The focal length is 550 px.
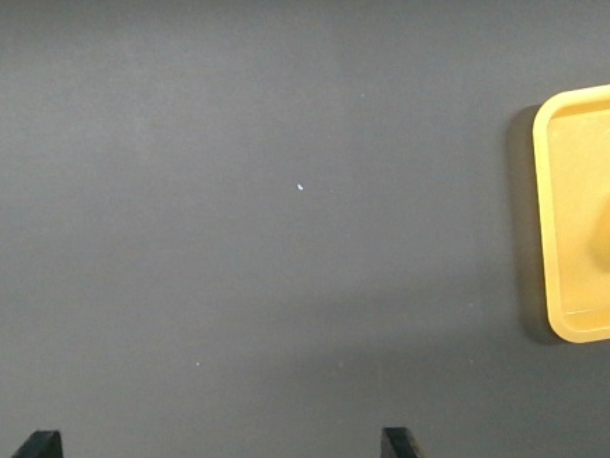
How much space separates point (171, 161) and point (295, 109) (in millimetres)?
139

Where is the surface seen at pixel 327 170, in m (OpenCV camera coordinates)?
(0.022, -0.061, 0.580)

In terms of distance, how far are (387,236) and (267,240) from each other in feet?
0.424

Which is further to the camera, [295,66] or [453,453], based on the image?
[453,453]

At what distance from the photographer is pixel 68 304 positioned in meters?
0.569

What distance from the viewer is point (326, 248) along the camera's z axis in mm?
588

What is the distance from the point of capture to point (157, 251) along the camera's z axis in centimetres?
57.2

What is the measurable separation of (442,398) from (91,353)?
1.294 feet

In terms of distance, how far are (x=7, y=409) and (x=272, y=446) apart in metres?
0.303

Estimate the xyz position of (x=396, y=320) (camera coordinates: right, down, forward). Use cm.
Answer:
(9.9, 10.1, 60.2)

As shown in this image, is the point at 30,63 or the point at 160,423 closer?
the point at 30,63

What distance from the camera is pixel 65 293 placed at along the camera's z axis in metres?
0.567

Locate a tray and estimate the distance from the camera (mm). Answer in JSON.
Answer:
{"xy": [556, 227], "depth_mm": 601}

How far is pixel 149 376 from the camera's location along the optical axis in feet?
1.914

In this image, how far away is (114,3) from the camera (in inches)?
21.51

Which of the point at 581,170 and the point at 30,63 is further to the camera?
the point at 581,170

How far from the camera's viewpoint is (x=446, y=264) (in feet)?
1.971

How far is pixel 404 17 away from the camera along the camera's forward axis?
57.3cm
